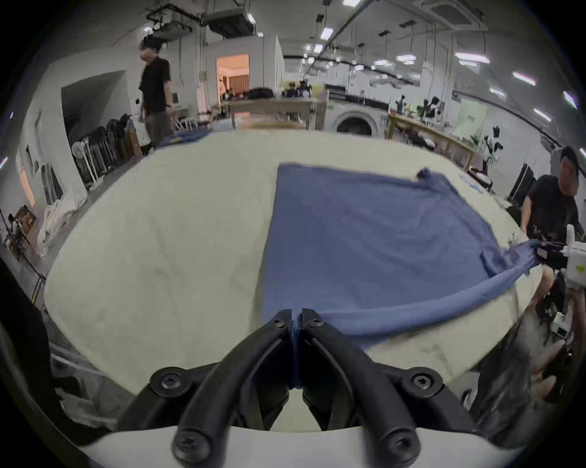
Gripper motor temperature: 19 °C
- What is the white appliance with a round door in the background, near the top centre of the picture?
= A washing machine
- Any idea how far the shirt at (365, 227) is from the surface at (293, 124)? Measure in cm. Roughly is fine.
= 184
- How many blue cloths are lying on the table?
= One
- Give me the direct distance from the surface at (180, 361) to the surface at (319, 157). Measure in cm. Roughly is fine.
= 60
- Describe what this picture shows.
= A black gripper holds the edge of a blue cloth spread on a large pale round-looking table, while another robot gripper holds a corner at the right and people stand or sit in the workshop-like room.
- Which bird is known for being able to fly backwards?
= The hummingbird can fly backwards.
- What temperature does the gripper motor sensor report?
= 19 °C
